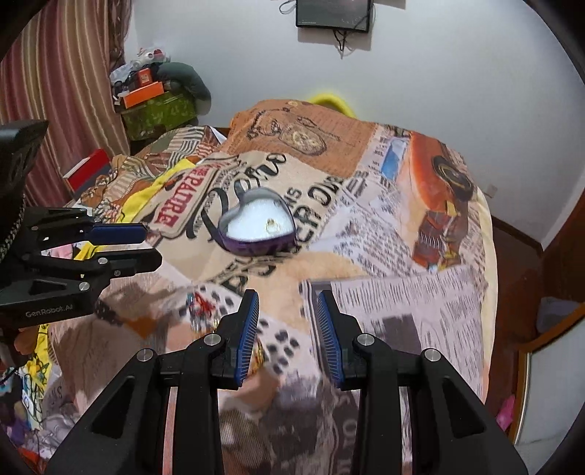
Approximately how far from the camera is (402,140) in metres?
0.585

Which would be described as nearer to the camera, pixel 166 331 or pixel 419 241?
pixel 166 331

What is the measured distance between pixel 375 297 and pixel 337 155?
420 millimetres

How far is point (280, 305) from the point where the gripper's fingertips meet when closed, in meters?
0.096

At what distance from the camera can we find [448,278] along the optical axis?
285mm

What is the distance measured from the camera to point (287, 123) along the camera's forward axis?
565 mm

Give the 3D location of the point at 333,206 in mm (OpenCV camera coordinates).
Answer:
(81, -58, 366)

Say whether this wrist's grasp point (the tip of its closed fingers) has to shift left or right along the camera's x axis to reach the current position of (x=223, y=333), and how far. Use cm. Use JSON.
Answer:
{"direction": "left", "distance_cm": 2.6}

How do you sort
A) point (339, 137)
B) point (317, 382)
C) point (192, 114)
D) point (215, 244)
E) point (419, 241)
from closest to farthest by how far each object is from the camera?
1. point (317, 382)
2. point (215, 244)
3. point (419, 241)
4. point (339, 137)
5. point (192, 114)

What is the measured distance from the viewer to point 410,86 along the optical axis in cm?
89.2

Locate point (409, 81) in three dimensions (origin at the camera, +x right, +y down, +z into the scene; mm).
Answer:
(690, -887, 873)

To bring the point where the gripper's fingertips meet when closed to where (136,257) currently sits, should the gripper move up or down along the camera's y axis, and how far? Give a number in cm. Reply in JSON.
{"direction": "up", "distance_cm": 2.5}

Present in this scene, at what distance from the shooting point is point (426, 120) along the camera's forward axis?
99.0cm

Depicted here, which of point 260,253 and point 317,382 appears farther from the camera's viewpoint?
point 260,253

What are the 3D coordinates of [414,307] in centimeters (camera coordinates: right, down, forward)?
(16.9, 8.7, 25.2)

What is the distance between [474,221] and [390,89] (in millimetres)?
995

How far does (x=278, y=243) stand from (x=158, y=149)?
1.025 m

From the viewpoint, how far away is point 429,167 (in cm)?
51.1

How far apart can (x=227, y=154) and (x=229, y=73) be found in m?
1.186

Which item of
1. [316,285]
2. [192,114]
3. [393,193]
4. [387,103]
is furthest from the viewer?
[192,114]

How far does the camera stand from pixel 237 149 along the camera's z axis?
0.538 metres

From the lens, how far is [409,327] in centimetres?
23.2

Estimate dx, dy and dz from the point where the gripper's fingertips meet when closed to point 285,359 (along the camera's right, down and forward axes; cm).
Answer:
(-0.1, 6.7, 5.1)

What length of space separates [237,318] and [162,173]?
983 millimetres

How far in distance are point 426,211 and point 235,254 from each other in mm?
427

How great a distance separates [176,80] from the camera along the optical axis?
1.128m

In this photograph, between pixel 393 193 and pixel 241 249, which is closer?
pixel 241 249
